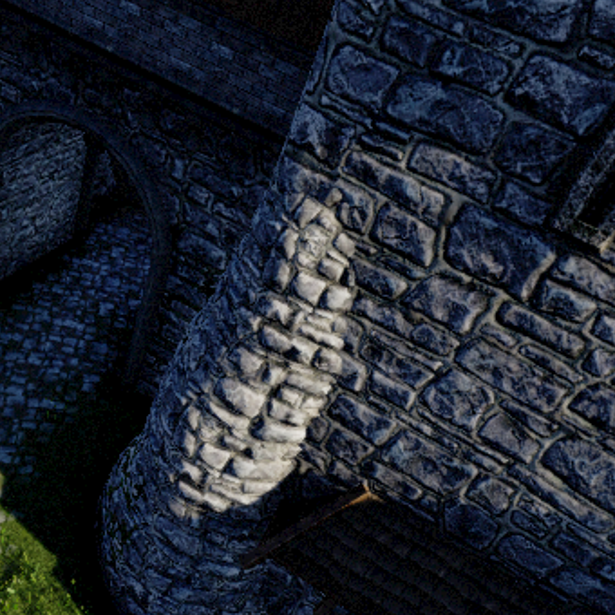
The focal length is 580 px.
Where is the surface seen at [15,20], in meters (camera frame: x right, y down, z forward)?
(-5.67, -5.56, 10.23)

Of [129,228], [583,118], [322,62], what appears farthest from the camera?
[129,228]

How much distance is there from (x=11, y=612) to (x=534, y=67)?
12.1 meters

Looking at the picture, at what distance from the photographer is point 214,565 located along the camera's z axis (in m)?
10.4

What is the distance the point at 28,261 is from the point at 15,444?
6.11 metres

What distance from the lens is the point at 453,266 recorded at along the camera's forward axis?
6.72 metres

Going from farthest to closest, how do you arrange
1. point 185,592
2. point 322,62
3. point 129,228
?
point 129,228 → point 185,592 → point 322,62

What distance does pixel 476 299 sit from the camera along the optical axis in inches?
269

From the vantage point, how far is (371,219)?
6.75m

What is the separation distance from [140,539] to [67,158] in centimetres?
1056

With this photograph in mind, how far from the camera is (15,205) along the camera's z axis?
14.9m

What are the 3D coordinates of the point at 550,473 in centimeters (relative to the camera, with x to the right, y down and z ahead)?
(299, 197, 775)

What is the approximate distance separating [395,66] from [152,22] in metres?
5.58

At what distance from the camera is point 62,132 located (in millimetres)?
14911

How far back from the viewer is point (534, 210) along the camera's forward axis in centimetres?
607

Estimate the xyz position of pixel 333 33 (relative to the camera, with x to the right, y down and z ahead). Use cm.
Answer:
(28, -294, 584)

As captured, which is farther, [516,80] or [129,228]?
[129,228]

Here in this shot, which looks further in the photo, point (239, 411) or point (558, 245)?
point (239, 411)

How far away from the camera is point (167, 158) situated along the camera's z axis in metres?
11.2

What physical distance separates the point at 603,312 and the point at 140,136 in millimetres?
8776

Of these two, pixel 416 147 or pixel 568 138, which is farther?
pixel 416 147

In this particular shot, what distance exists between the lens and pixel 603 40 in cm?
504

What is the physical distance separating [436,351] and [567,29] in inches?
153
